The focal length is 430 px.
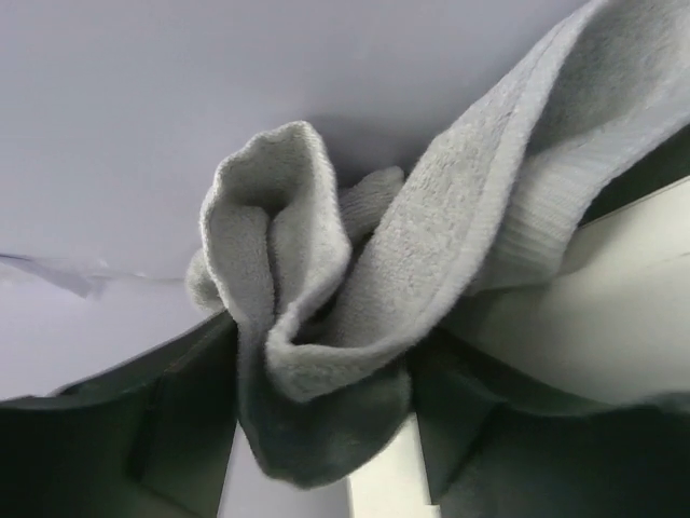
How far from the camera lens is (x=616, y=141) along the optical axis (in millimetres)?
85

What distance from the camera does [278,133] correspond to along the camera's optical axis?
0.445 ft

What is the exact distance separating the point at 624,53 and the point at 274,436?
0.410 feet

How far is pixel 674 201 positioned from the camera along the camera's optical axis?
82mm

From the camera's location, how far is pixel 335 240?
11.8cm

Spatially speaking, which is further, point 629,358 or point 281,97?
point 281,97

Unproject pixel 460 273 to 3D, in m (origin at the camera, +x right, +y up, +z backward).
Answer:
(0.025, -0.002, -0.089)

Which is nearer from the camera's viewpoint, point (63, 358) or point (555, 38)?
point (555, 38)

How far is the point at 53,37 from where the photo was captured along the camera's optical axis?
10.4 centimetres

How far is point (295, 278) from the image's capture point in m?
0.128

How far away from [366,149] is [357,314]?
0.227 feet

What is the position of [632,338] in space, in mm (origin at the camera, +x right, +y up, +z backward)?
(60, -16, -88)

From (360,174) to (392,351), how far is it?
9.4cm

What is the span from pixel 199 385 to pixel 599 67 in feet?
0.373

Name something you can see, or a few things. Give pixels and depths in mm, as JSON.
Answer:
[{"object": "grey towel", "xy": [313, 249], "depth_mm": 126}]

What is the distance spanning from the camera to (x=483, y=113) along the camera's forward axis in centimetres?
10.3

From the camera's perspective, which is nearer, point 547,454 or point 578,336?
point 547,454

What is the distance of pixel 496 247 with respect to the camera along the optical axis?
0.101 m
